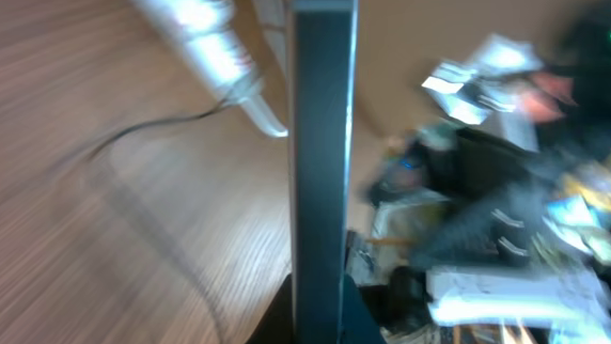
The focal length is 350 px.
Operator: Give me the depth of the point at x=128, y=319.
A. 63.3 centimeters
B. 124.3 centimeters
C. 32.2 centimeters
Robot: C
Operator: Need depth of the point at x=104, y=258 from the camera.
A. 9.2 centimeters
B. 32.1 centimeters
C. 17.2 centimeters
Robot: B
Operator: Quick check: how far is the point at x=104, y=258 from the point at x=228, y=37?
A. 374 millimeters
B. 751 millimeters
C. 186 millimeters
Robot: A
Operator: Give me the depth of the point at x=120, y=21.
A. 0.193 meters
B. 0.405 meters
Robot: B
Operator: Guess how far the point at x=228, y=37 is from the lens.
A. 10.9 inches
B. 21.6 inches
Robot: B
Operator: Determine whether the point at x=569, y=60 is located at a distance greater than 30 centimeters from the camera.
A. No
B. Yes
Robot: A
